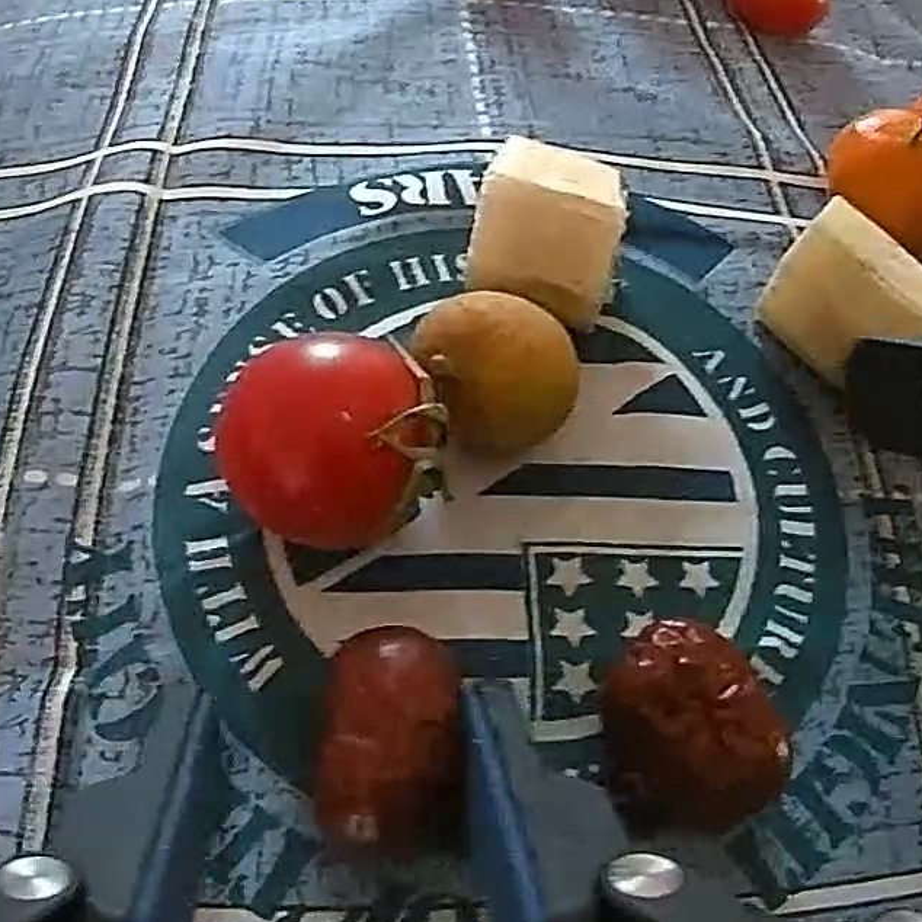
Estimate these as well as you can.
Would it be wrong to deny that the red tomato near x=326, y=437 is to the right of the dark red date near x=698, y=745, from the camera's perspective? no
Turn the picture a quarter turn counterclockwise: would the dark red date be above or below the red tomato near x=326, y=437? above
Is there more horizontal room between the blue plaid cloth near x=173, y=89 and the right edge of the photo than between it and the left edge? yes
